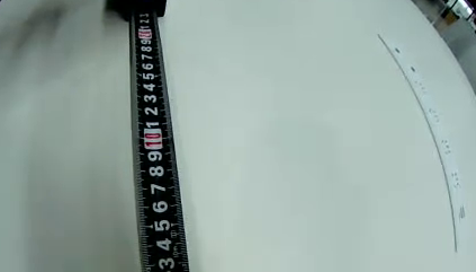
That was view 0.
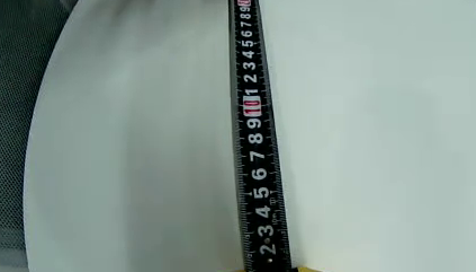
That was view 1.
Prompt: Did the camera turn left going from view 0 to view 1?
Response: Yes

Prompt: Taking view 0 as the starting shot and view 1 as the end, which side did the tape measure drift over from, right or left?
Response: Left

